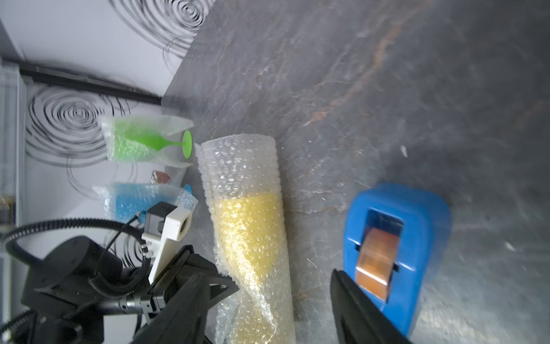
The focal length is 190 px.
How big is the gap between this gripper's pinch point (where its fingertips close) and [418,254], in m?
0.095

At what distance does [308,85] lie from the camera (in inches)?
9.30

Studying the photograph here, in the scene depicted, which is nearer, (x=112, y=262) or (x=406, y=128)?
(x=406, y=128)

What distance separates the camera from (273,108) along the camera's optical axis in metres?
0.283

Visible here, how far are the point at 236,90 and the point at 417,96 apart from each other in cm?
28.4

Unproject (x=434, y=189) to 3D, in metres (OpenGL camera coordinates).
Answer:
(0.127, -0.013, -0.148)

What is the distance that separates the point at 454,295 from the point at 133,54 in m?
0.847

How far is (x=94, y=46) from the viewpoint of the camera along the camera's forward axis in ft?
1.858

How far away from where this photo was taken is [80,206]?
0.629m

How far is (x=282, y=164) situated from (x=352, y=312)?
207 mm

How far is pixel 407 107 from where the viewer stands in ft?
0.528

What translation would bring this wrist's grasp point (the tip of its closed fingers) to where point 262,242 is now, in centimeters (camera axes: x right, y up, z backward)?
(-0.9, -2.6, -12.8)

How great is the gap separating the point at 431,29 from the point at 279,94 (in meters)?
0.167

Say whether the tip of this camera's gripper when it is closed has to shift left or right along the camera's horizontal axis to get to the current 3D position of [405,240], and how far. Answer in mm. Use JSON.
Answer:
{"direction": "right", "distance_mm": 87}

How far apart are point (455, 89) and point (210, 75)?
430 millimetres

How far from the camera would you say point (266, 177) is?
0.236 meters

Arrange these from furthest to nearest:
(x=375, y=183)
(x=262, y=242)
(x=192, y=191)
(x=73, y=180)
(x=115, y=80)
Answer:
(x=115, y=80) > (x=73, y=180) > (x=192, y=191) > (x=262, y=242) > (x=375, y=183)

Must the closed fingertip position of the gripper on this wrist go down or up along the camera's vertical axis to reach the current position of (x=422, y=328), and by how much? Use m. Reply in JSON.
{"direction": "down", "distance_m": 0.067}

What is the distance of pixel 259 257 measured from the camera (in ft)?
0.722

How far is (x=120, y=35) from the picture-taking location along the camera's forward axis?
21.15 inches

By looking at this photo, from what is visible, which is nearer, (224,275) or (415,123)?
(415,123)

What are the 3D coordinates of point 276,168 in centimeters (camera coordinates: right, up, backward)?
(0.9, 0.4, -25.6)

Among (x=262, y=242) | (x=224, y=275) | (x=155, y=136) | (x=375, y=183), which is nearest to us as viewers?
(x=375, y=183)

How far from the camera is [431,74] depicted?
0.490 ft

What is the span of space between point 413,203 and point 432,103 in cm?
7.9

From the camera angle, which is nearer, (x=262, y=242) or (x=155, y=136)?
(x=262, y=242)

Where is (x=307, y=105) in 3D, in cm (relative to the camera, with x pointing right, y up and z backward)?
(4.7, 7.6, -23.7)
